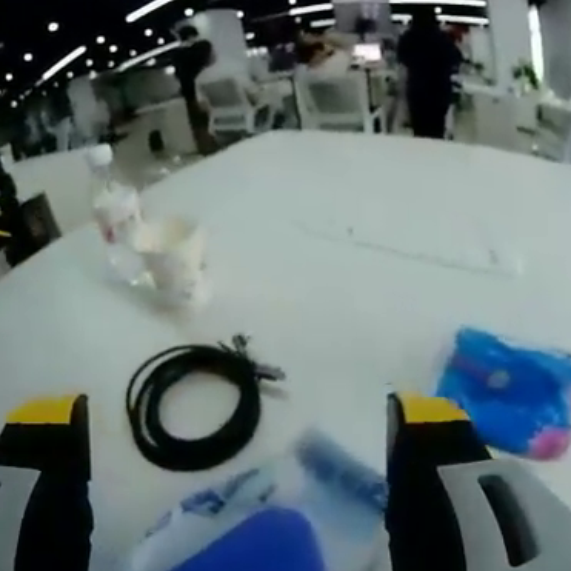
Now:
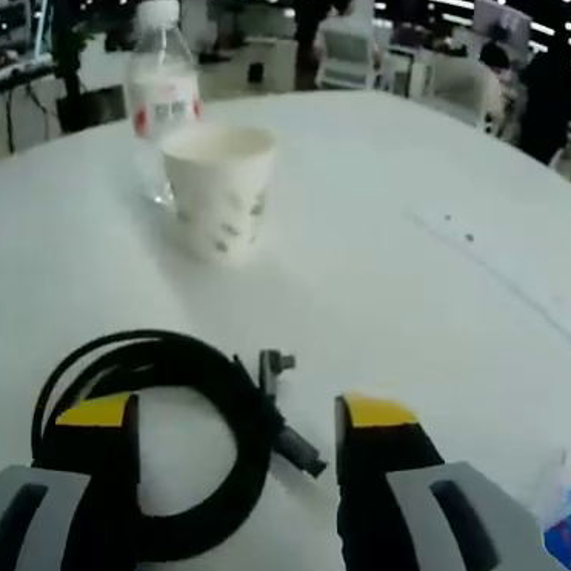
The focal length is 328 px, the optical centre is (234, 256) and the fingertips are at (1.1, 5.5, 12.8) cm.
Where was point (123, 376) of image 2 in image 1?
[160, 385]
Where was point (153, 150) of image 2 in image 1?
[123, 250]
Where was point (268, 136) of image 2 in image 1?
[194, 219]
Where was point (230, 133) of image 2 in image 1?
[169, 225]
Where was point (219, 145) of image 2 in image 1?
[166, 236]
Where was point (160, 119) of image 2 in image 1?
[122, 229]
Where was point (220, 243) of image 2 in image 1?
[187, 293]
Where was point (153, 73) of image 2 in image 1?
[110, 201]
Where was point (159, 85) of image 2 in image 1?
[115, 207]
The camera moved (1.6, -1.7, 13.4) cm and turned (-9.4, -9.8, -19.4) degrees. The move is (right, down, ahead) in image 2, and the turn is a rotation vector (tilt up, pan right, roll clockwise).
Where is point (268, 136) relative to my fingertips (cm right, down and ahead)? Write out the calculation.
Match in image 1: (194, 219)
Lens distortion: too large to triangulate
Depth by eye ≈ 19.7 cm
Right of the camera ≈ 2.2 cm
Down from the camera ≈ -7.6 cm
Offset = (right, down, depth) − fingertips = (2.2, -7.6, 19.7) − (1.1, 5.5, 12.8) = (1.1, -13.1, 6.9) cm
Between the fingers? no
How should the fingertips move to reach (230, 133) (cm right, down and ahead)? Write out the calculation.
Match in image 1: (169, 225)
Lens distortion: too large to triangulate
Depth by eye ≈ 21.3 cm
Right of the camera ≈ -0.3 cm
Down from the camera ≈ -8.4 cm
Offset = (right, down, depth) − fingertips = (-0.3, -8.4, 21.3) − (1.1, 5.5, 12.8) = (-1.4, -13.9, 8.5) cm
Between the fingers? no
